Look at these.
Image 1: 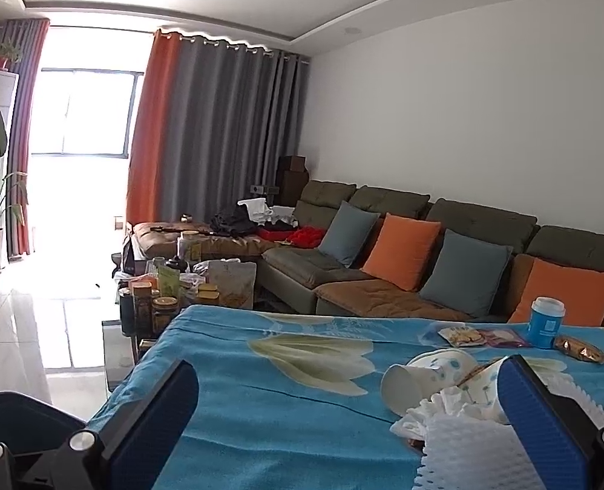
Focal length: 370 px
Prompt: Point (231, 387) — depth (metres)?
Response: Somewhere near 0.34 m.

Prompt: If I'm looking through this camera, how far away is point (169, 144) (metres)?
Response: Close to 3.45 m.

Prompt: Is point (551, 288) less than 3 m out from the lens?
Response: yes

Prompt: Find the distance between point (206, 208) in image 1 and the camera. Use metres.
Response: 3.75 m from the camera.

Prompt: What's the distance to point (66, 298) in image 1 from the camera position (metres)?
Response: Around 2.23 m.

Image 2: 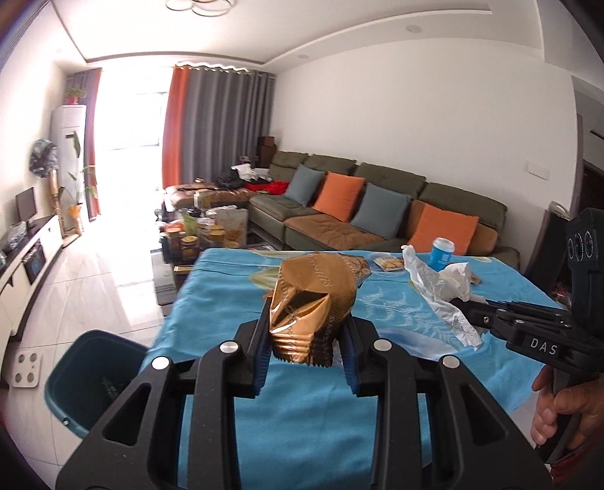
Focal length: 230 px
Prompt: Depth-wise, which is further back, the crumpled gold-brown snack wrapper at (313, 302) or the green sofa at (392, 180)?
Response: Farther: the green sofa

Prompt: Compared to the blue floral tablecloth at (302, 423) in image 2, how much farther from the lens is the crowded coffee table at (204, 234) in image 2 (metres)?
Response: Just about 0.88 m.

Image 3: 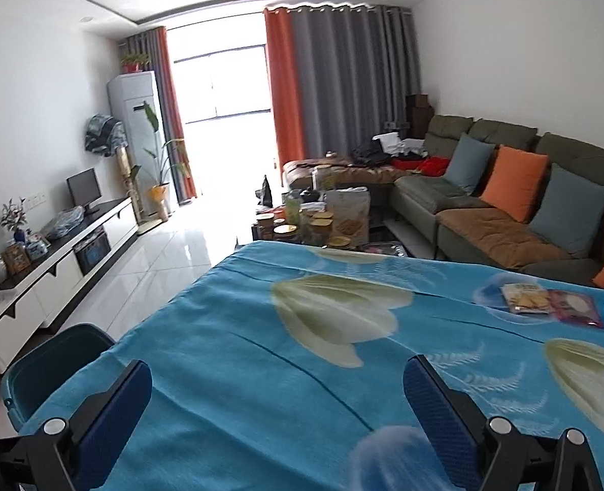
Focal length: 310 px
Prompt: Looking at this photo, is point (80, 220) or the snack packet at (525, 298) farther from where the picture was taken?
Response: That's point (80, 220).

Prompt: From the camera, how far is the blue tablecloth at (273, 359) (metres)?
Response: I'd say 0.26 m.

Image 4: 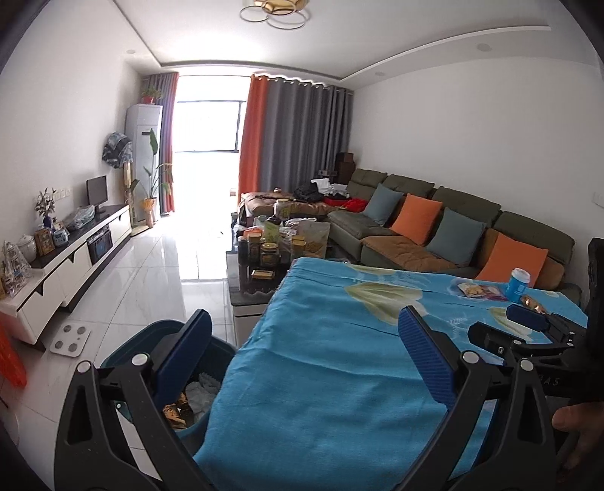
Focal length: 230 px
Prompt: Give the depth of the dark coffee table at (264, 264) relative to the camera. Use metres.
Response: I'd say 1.10 m.

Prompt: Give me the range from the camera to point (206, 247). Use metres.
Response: Around 2.27 m.

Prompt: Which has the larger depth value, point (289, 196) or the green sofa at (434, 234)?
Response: That's point (289, 196).

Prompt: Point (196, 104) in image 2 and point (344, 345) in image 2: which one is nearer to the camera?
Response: Point (344, 345) in image 2.

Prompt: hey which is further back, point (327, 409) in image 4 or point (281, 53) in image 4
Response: Probably point (281, 53) in image 4.

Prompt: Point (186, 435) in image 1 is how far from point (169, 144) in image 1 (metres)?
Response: About 3.60 m.

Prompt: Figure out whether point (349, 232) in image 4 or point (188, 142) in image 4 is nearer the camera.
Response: Point (349, 232) in image 4.

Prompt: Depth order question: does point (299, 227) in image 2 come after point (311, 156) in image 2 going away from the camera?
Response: no

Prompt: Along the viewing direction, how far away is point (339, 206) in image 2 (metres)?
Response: Somewhere near 1.97 m.

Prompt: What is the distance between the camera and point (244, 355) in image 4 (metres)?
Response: Looks like 0.25 m.

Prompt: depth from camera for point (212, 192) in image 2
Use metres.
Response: I'd estimate 2.15 m.

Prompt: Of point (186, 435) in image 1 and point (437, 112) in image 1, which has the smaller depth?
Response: Point (186, 435) in image 1 is nearer the lens.

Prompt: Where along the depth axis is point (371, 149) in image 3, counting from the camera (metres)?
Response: It's 2.72 m away.

